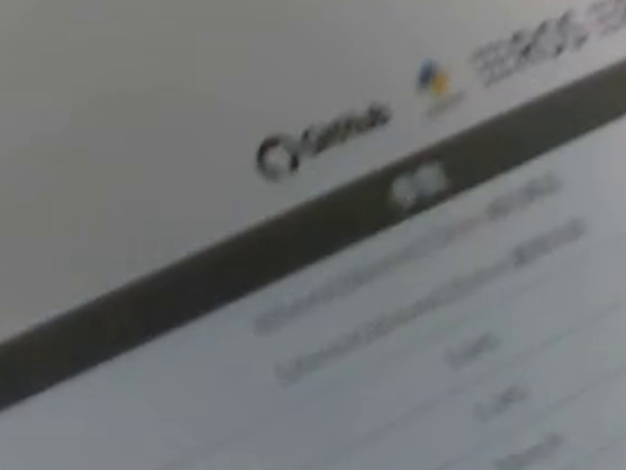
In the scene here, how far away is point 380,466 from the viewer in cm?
21.2

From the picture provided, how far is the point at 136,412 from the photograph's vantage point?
0.20 metres

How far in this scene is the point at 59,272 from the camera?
206 mm

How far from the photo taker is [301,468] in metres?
0.21

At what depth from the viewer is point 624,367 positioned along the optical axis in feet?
0.74

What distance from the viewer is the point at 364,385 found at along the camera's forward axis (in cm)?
21.4

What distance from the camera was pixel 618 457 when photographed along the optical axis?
0.22 metres

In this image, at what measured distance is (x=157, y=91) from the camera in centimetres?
21.5

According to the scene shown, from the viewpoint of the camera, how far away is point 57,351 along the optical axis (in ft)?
0.67
